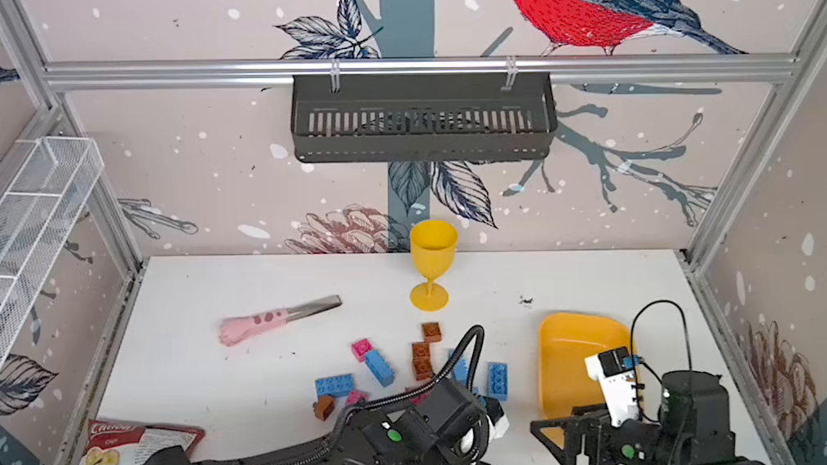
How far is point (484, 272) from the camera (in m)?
1.218
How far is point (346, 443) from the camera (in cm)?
57.8
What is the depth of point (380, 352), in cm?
108.8
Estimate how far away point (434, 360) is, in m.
1.077
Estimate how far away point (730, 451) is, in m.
0.633
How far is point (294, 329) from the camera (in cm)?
113.9
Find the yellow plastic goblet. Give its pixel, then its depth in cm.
(431, 296), 118.1 cm
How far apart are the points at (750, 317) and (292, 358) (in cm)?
86.4
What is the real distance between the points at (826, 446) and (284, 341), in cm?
90.6
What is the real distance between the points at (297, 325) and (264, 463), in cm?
63.9
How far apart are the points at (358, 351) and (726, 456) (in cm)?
60.7
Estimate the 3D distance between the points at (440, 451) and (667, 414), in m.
0.257
